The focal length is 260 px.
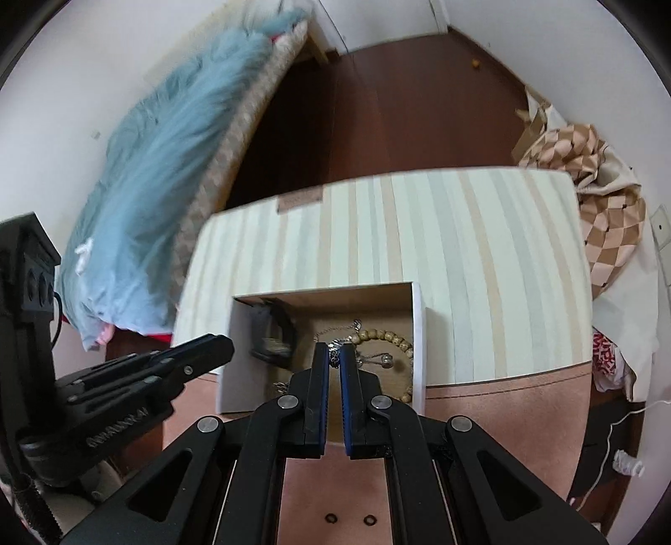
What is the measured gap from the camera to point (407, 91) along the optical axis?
1.017 m

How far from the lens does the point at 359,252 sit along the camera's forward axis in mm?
288

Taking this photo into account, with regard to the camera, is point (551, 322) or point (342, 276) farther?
point (342, 276)

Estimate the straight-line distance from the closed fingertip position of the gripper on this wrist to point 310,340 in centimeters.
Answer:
14.9

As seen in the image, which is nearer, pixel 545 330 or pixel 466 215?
pixel 545 330

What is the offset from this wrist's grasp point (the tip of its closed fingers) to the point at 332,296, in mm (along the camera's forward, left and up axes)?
(90, 2, 27)

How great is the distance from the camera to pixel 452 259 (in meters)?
0.240

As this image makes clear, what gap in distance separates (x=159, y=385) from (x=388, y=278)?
0.735ft

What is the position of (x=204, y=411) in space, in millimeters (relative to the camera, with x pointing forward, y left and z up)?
(305, 185, -181)

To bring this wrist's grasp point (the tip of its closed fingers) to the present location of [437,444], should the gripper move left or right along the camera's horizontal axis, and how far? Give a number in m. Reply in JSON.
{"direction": "right", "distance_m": 0.029}

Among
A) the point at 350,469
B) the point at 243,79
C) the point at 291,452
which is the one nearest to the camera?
the point at 291,452

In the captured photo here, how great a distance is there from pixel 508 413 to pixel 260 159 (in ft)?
4.782

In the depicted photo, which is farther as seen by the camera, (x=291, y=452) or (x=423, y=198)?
(x=423, y=198)

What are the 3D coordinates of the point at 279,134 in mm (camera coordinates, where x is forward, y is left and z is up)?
(1285, 310, 867)

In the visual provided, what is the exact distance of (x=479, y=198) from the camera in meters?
0.247

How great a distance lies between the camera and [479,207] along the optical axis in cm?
24.4

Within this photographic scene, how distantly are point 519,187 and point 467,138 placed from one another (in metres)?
0.790

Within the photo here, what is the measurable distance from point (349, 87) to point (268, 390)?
5.333 feet

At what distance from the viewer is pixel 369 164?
0.934 metres

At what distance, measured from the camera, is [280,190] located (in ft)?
3.566

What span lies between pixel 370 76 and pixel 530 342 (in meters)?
1.672

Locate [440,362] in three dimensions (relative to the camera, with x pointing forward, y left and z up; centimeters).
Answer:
(21.5, -9.8, -7.0)

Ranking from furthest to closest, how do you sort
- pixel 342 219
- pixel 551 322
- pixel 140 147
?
pixel 140 147 → pixel 342 219 → pixel 551 322

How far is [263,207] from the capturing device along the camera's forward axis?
0.383 meters

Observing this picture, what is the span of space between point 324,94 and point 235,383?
5.452 feet

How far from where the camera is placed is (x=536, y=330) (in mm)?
183

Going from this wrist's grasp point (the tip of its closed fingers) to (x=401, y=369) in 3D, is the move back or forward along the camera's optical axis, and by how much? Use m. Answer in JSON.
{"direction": "forward", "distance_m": 0.095}
